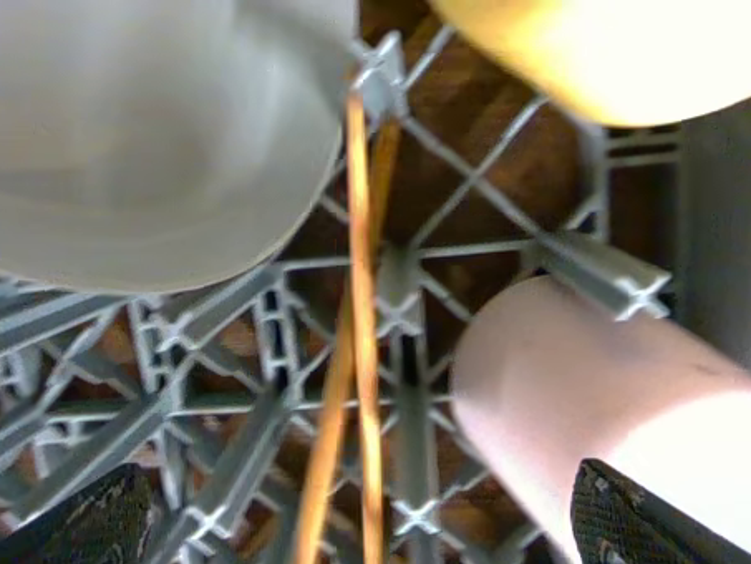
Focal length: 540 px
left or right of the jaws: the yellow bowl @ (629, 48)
right
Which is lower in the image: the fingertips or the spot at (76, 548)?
the spot at (76, 548)
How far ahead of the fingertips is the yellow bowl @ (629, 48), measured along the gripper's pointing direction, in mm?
roughly 37 mm
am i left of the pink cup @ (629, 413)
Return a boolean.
true
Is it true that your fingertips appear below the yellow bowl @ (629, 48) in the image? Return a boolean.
true
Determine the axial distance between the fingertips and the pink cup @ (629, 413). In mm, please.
roughly 18 mm
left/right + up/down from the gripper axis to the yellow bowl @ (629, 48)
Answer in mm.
49 mm to the right / 70 mm up
